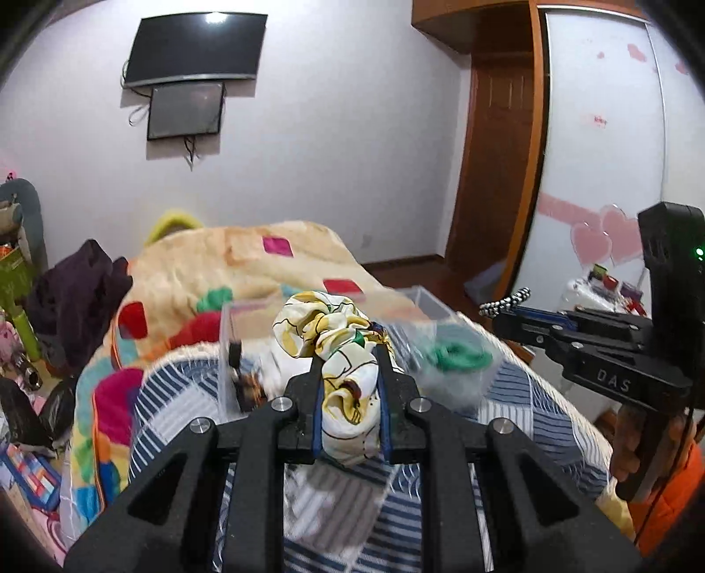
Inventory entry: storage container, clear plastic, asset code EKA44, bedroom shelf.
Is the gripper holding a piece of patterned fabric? Yes, the gripper is holding a patterned piece of fabric.
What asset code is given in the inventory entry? The asset code is EKA44.
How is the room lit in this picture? Brightly and fairly evenly
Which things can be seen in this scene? There are black gripper jaws, a patterned cloth, clear plastic containers, a bed with colourful covers, wall-mounted screens, a white cabinet with pink hearts, and another black gripper held by a hand.
Do you think the point located at <247, 265> or the point located at <498, 168> is closer to the camera? The point located at <247, 265>
